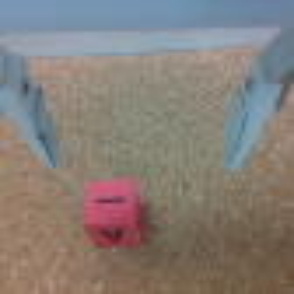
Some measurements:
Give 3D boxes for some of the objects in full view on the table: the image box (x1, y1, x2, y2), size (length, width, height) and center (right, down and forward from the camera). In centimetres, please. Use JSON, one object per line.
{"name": "red cube", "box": [84, 178, 144, 248], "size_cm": [3.6, 3.5, 3.6], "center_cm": [-2.2, 4.7, 26.1]}

